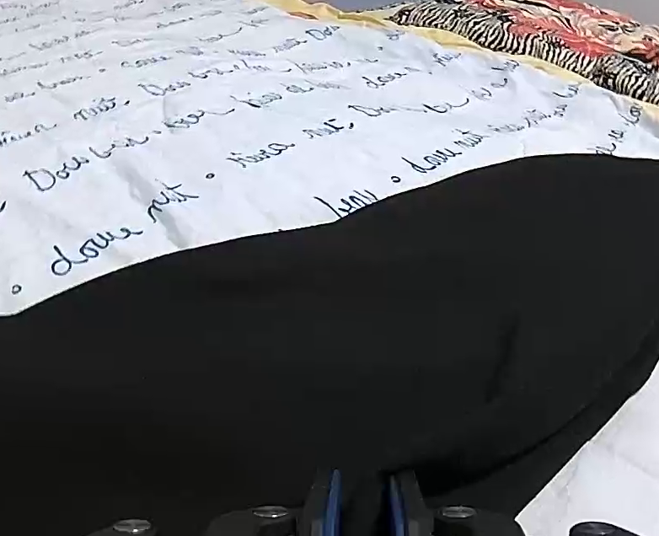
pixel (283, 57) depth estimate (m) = 0.51
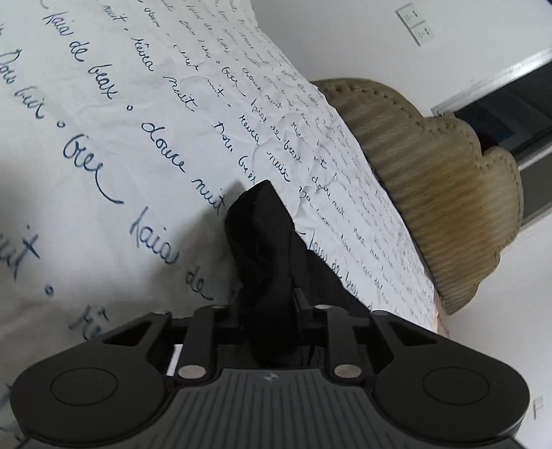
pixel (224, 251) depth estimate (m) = 0.19
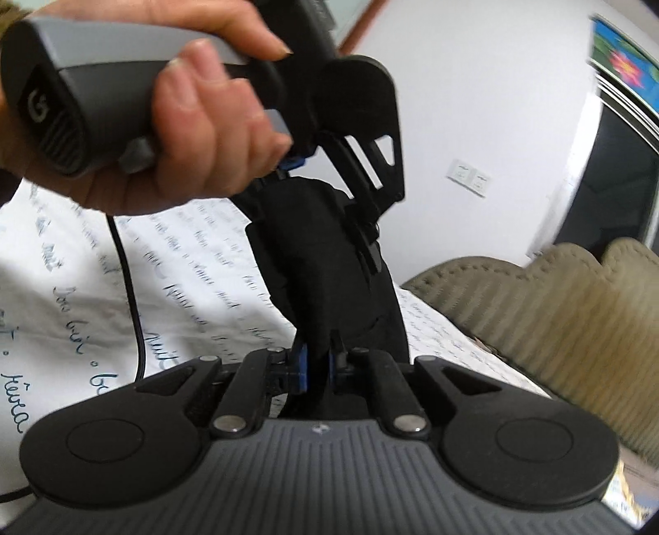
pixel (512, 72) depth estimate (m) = 1.04
